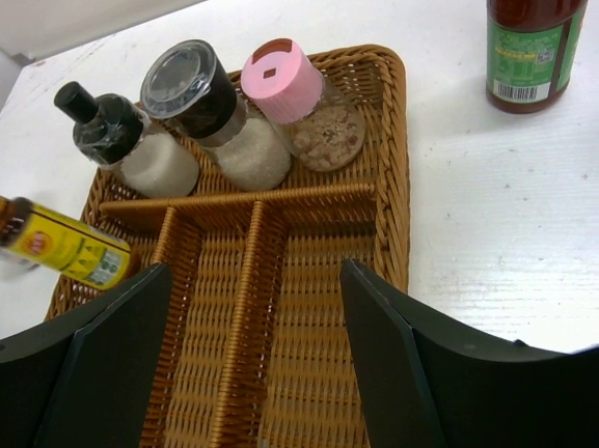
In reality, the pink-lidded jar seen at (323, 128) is 4.8 cm wide.
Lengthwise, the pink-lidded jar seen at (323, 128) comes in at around 11.3 cm.
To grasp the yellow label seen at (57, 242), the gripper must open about 3.9 cm.
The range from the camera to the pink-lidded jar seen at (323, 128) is 29.7 cm.
